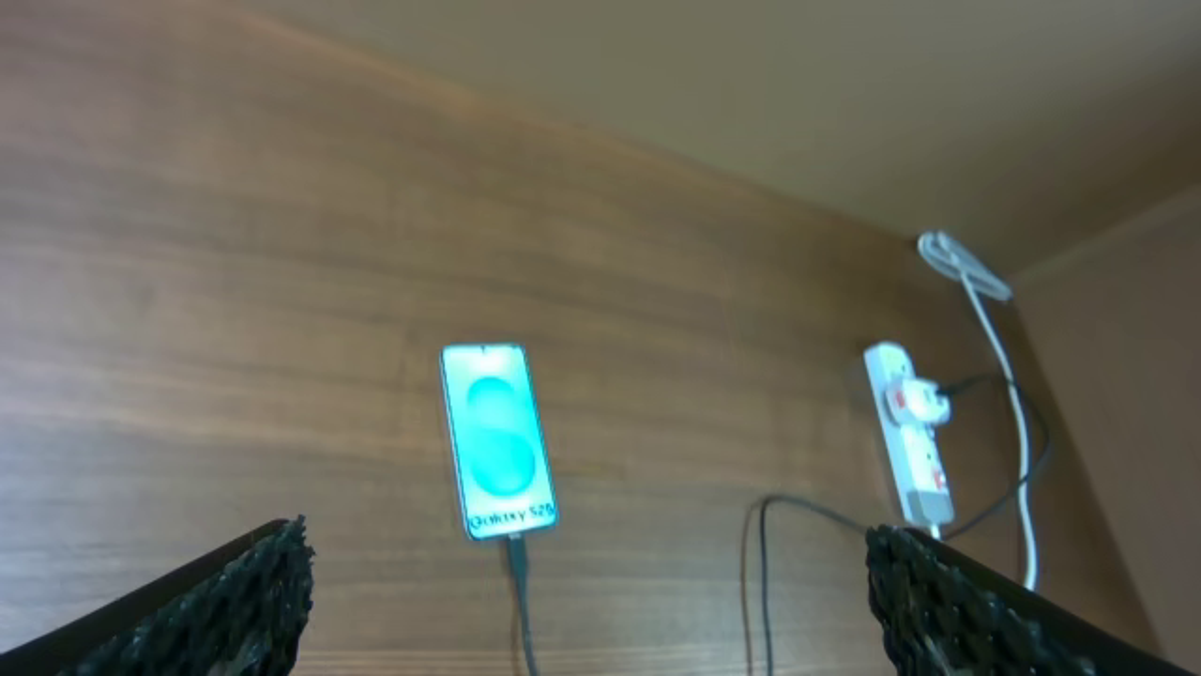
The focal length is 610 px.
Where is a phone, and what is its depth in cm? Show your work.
Pixel: (501, 466)
Edge pixels: (483, 344), (513, 533)
Span in pixels = sqrt((513 - 483)^2 + (533 - 344)^2) = 191 px
Real span ≈ 14.4 cm
Distance from the camera = focal length * real span / span in pixels = 610 * 14.4 / 191 = 46.0 cm
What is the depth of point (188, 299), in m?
0.40
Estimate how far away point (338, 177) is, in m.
0.49
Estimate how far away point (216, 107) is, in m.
0.47
